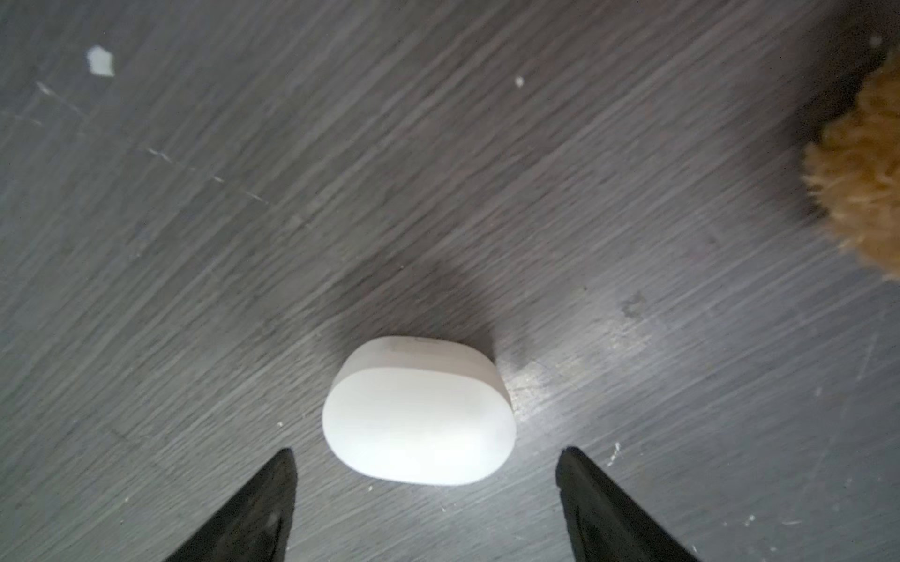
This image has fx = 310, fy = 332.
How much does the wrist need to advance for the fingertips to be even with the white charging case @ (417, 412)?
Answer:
Around 0.3 in to go.
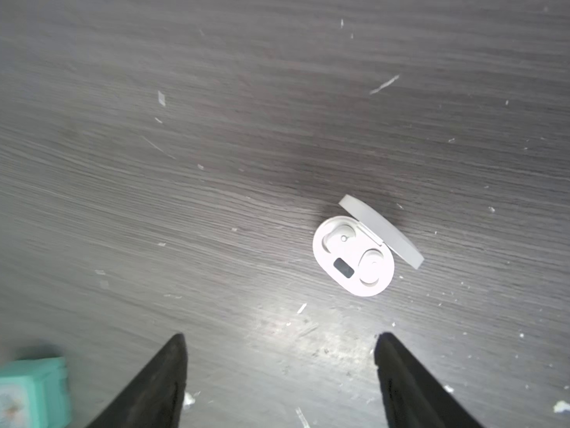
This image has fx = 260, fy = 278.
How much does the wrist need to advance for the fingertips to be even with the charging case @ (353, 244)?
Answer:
Around 3.3 in to go.
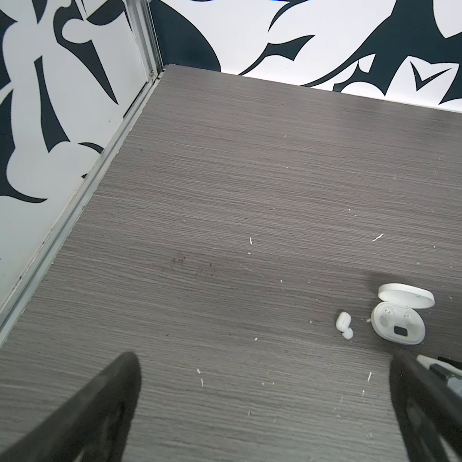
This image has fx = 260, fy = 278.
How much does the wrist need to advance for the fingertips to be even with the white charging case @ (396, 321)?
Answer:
Around 6.2 in to go.
